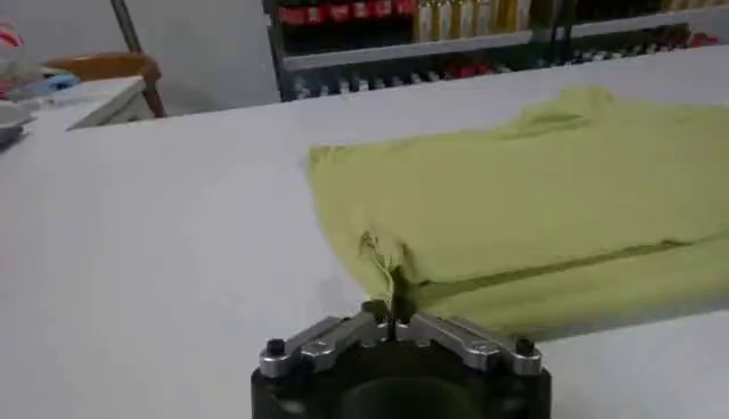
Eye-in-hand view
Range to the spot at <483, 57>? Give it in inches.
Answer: I'd estimate 59.6 in.
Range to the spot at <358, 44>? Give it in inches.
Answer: I'd estimate 50.0 in.
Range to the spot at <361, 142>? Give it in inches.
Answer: I'd estimate 17.9 in.
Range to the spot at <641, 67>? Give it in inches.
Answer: I'd estimate 24.8 in.
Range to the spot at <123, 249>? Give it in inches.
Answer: I'd estimate 12.3 in.
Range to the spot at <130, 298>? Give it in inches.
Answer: I'd estimate 10.4 in.
